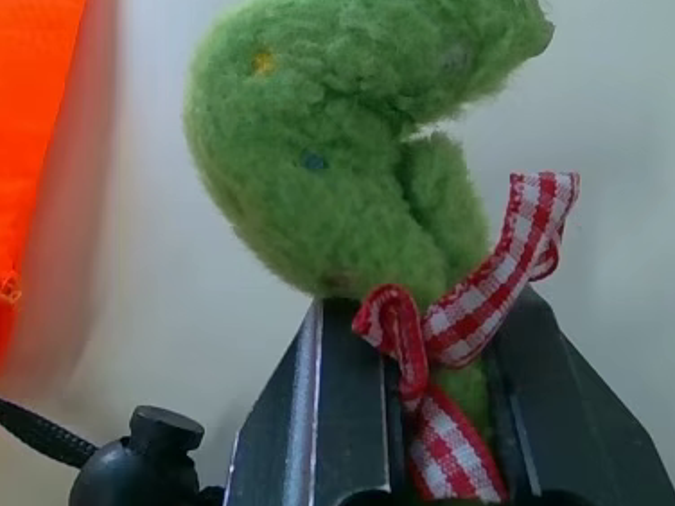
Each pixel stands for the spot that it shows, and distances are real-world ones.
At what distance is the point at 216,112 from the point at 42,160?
0.309 feet

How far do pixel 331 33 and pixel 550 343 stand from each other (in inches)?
1.61

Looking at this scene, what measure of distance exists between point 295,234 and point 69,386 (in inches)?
2.61

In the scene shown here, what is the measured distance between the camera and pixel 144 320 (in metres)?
0.125

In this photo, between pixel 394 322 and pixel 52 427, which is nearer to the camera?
pixel 394 322

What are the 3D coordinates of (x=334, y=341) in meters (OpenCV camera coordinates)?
(0.000, 0.009, 0.072)

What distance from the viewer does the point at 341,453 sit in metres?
0.059

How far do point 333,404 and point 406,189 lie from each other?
0.093ft

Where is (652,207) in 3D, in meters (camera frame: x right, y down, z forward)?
(0.050, -0.007, 0.112)

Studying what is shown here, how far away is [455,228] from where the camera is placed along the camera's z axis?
0.261 ft

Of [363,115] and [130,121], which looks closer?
[363,115]

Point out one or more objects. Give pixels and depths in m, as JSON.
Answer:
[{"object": "fuzzy green charm", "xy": [352, 128], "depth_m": 0.079}, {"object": "red-and-white checked ribbon", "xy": [469, 318], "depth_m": 0.070}, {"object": "round black toggle", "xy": [137, 483], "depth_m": 0.094}]

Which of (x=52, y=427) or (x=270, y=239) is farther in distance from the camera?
(x=52, y=427)

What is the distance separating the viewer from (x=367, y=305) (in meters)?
0.072

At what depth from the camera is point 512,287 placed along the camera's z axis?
7.1cm

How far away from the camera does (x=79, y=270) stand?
13.5 cm

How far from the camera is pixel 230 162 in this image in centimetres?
7.6

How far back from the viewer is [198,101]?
7.7 cm
